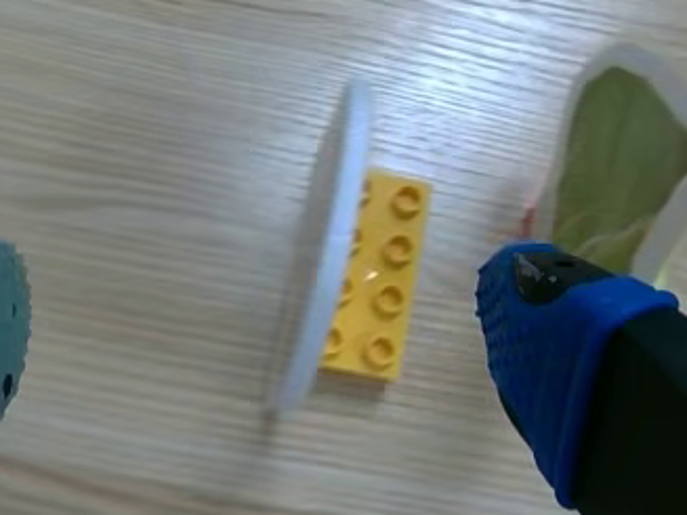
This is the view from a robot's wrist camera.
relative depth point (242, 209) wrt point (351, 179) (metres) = 0.104
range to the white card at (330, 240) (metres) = 0.177
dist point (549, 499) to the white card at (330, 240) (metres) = 0.147
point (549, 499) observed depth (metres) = 0.274
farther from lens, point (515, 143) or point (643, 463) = point (515, 143)
